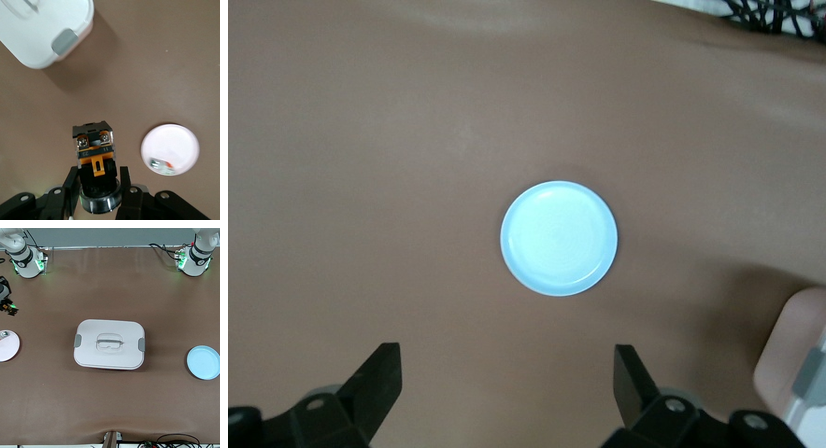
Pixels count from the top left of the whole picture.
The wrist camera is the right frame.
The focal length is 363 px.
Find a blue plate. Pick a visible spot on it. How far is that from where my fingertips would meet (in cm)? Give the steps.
Where the fingertips would meet: pixel (506, 364), depth ≈ 16.4 cm
Blue plate: pixel (558, 238), depth ≈ 59.3 cm
Forward = object depth − fingertip depth = 59.3 − 16.4 = 42.9 cm
Right of the fingertips ≈ 5.8 cm
Down from the fingertips ≈ -4.5 cm
Distance = √(forward² + right² + down²) = √(42.9² + 5.8² + (-4.5)²) = 43.5 cm
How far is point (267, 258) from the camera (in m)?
0.676
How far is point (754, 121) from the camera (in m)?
0.546
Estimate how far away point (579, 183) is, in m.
0.588
